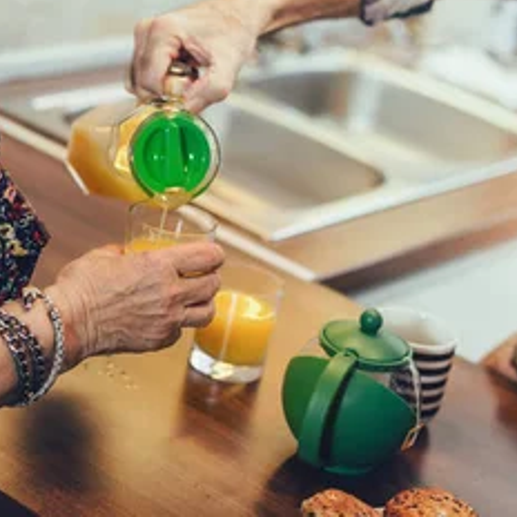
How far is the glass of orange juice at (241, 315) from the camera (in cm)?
148.4
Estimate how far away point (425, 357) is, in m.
1.466
